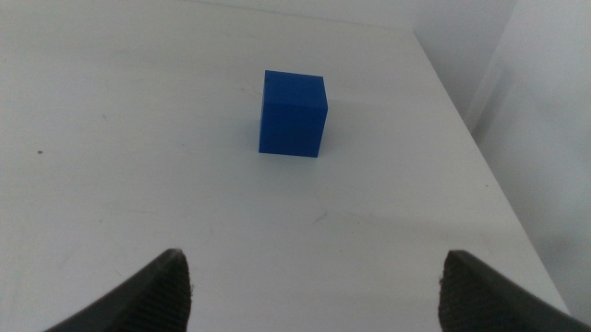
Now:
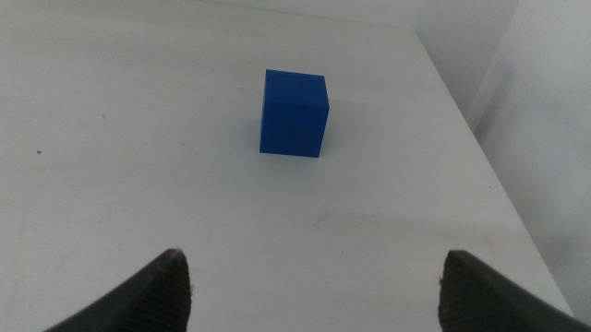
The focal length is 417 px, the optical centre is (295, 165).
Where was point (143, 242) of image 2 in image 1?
[143, 241]
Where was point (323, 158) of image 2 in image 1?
[322, 158]
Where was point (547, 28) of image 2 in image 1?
[544, 29]
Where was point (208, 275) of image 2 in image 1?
[208, 274]
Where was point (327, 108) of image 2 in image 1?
[326, 108]
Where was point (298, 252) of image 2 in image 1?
[298, 251]
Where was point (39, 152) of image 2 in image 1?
[40, 152]
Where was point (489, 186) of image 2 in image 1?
[487, 186]
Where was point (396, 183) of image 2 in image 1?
[395, 184]
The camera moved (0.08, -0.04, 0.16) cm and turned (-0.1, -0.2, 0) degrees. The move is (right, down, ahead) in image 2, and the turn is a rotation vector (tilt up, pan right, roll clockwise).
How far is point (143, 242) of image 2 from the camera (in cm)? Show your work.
Match in image 1: (143, 241)
Lens distortion: small
With the camera's turn undone = (143, 241) rotated by (0.1, 0.2, 0) degrees = (145, 240)
Shift in x = 145 - 143 = 2 px, too small to triangulate
Depth by eye ≈ 25.8 cm
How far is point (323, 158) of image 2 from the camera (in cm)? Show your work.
Match in image 1: (322, 158)
Lens distortion: small
With the camera's turn undone = (322, 158) rotated by (0.1, 0.2, 0) degrees = (323, 157)
Shift in y = 157 - 158 = -1 px, too small to triangulate
Depth by eye ≈ 35.4 cm
